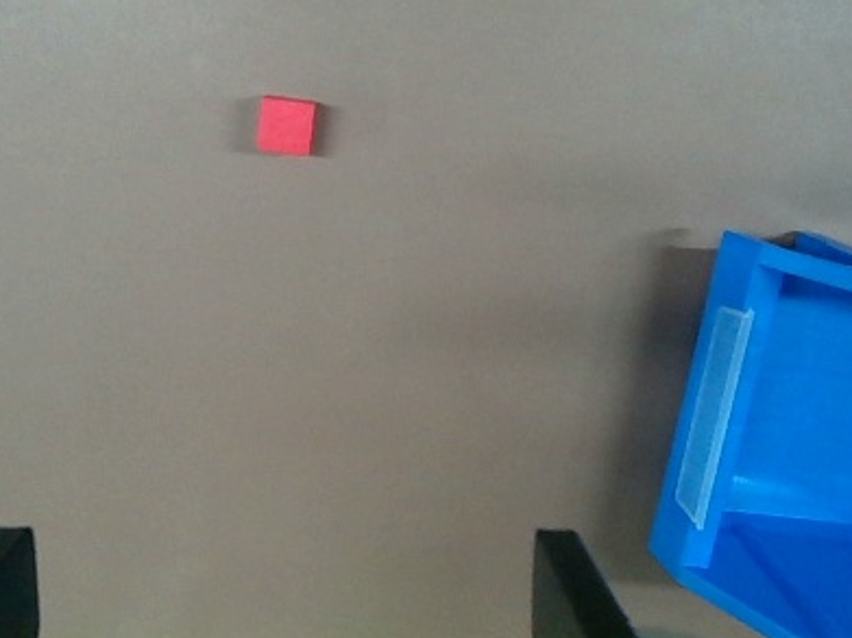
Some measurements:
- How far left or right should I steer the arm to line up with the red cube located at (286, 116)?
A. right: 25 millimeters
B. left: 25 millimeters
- B
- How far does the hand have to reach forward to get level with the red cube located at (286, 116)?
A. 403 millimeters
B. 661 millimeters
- A
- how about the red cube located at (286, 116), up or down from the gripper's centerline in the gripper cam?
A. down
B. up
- B
